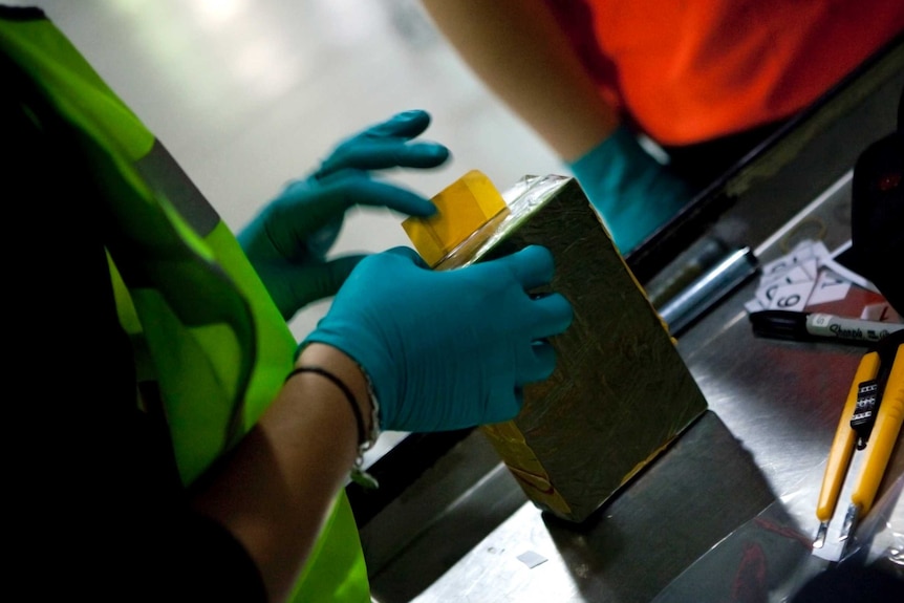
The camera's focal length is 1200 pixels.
How long is the gold foil wrapped package please? [centimeters] A rough figure will do. About 21 centimeters
8 centimeters wide hole, the gold foil wrapped package pass or not
Return a boolean. False
Could you tell me how far apart the black elastic bracelet at x=347, y=395 and the gold foil wrapped package at x=593, y=354 really are? [centimeters] A rough figure will do. About 20 centimeters
